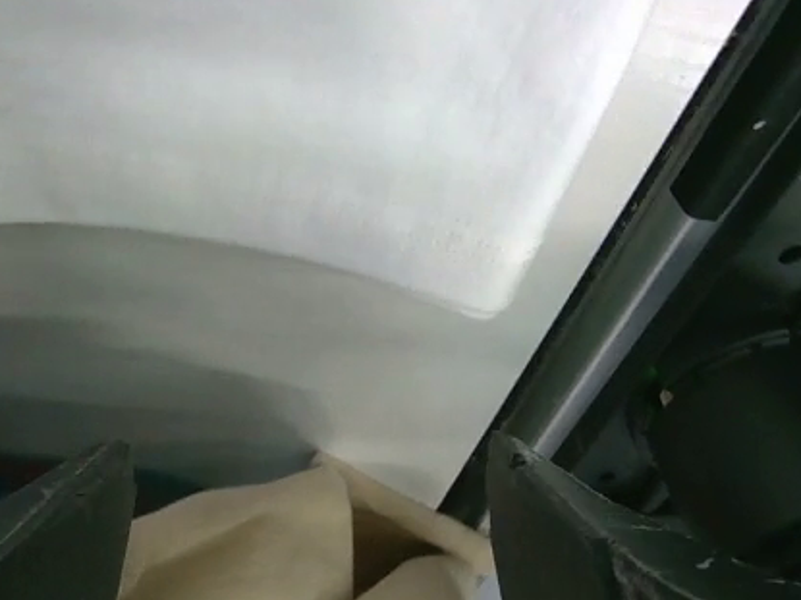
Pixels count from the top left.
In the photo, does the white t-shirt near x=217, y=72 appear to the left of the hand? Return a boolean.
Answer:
True
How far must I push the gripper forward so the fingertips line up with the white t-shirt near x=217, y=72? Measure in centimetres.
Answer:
6.4 centimetres along the approach axis.
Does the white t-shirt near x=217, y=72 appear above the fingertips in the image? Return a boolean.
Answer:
True.
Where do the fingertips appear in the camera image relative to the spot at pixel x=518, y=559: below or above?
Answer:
The fingertips appear above the spot at pixel x=518, y=559 in the camera image.
